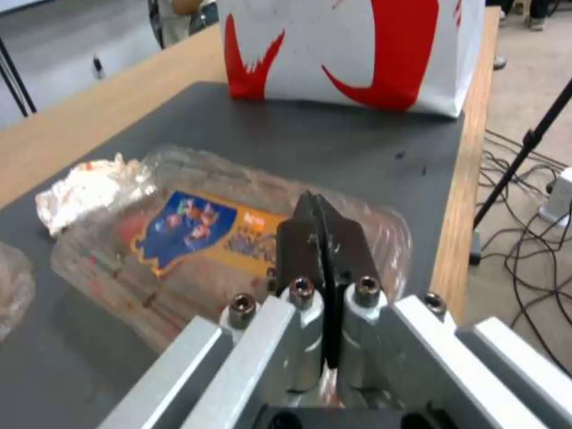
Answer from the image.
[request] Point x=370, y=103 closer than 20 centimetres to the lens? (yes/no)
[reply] no
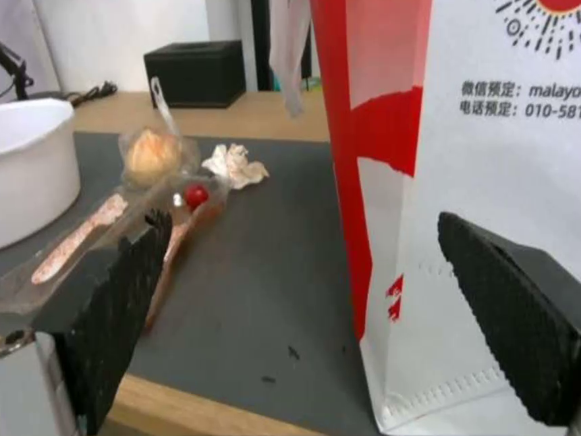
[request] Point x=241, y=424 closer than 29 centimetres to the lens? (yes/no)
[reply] yes
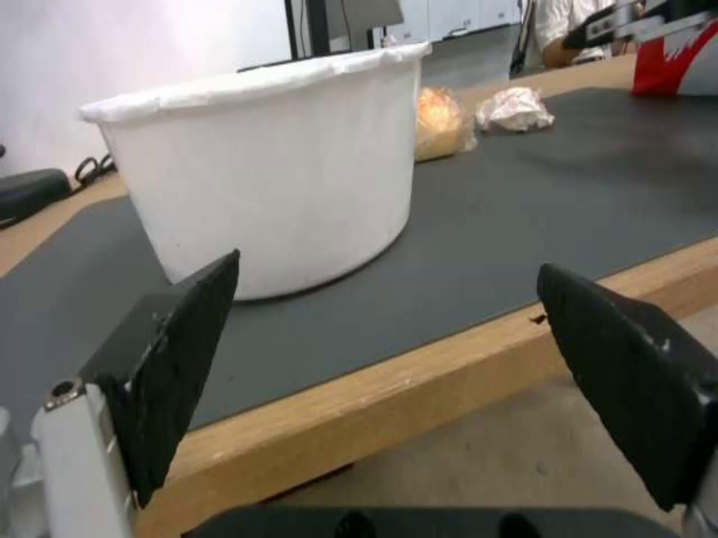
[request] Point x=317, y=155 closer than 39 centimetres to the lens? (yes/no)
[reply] yes
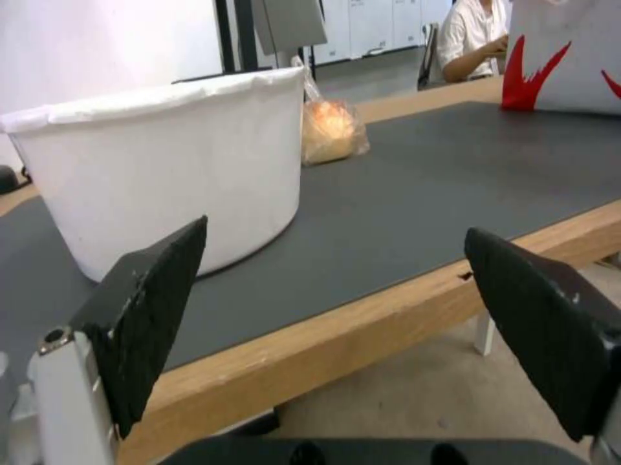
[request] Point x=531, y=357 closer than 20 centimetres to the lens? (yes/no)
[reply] yes
